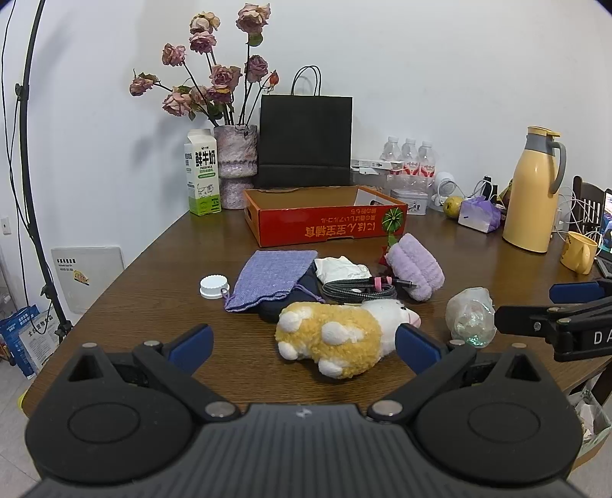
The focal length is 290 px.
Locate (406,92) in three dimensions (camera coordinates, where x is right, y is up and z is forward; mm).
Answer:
(333, 530, 783)

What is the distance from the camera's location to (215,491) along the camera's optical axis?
3.4cm

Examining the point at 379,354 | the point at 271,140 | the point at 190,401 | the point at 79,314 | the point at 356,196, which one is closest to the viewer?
the point at 190,401

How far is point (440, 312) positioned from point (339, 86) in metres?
0.740

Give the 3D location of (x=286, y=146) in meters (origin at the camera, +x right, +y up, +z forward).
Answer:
(-0.051, 0.295, 0.740)

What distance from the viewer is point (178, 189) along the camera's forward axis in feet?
2.848

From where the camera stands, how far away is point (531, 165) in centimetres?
50.9

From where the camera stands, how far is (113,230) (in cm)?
90.2

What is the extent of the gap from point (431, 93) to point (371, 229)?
1.962 ft

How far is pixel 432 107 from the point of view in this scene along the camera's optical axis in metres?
0.802

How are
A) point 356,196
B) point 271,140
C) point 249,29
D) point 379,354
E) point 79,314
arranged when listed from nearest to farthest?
point 379,354 → point 249,29 → point 271,140 → point 356,196 → point 79,314

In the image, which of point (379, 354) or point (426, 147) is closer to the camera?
point (379, 354)

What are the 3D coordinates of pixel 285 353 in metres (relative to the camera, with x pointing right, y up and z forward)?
(-0.018, -0.089, 0.249)

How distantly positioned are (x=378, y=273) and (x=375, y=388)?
0.782 feet

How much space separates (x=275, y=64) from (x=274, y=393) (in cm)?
87.0

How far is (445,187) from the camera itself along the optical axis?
0.846 m

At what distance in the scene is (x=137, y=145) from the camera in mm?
796

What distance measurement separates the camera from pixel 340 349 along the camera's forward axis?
212 mm

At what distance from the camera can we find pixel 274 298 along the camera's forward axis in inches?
12.17

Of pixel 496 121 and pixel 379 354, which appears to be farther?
pixel 496 121

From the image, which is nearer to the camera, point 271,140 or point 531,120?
point 271,140

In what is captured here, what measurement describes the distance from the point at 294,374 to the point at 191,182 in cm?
63.5

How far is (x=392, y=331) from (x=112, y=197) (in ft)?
3.374
